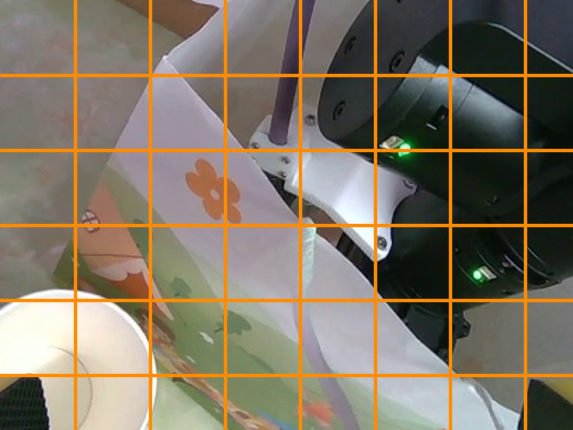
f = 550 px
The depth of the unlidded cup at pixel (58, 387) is 34 centimetres.
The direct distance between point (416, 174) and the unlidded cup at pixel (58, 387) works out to 28 centimetres.
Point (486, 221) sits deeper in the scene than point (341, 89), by 3 centimetres.
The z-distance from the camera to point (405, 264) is 23 centimetres.
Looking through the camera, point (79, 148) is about 42 centimetres away.
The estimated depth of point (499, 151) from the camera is 15 centimetres.
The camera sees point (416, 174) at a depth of 16 centimetres.
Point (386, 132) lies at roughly 15 centimetres from the camera.
